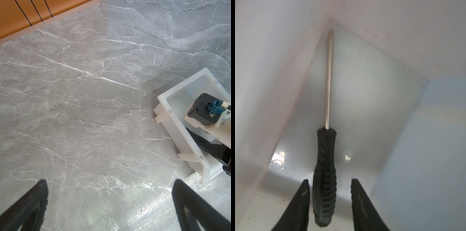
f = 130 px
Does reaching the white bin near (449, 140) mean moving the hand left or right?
right
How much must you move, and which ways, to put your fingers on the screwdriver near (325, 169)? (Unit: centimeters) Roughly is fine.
0 left; 0 up; 1 forward
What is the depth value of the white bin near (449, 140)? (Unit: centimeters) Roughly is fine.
8
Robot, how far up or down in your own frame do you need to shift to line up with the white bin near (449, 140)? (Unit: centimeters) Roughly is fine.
3 up
